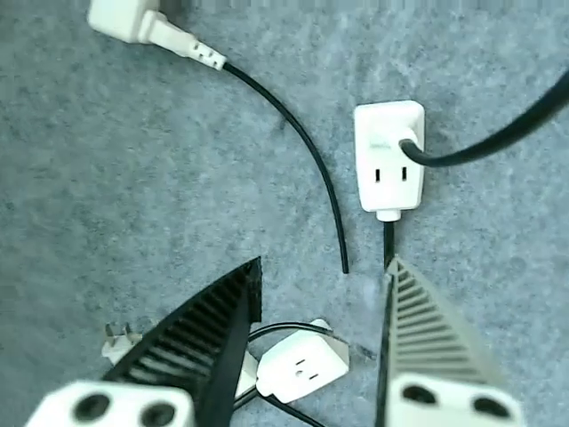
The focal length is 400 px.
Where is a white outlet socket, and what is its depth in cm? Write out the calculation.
Location: (388, 170)
Endpoints: (388, 102), (393, 221)
Apparent size = √((393 - 388)² + (221 - 102)²) = 119 px
Real size ≈ 5.6 cm
Depth = focal length · real size / apparent size = 400 · 5.6 / 119 = 18.8 cm
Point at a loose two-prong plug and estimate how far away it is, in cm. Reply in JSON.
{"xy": [116, 341], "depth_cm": 26.6}
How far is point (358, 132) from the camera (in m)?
0.178
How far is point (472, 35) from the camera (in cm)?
17.5
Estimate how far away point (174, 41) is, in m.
0.179
